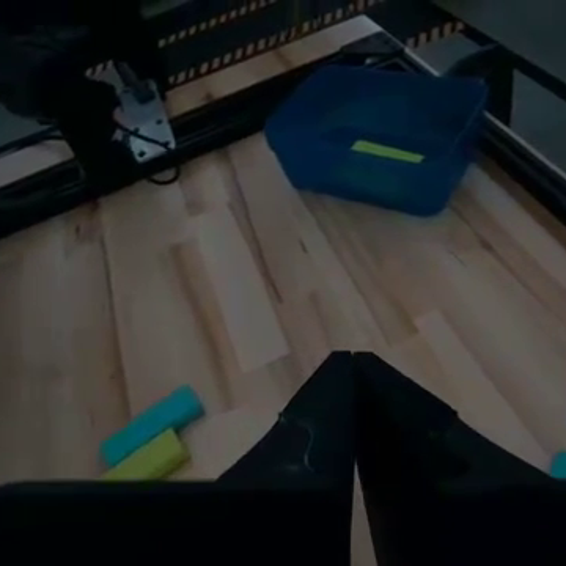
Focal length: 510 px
[INFO] fingertips → the lime green block seen at x=159, y=458: 28.8 cm.
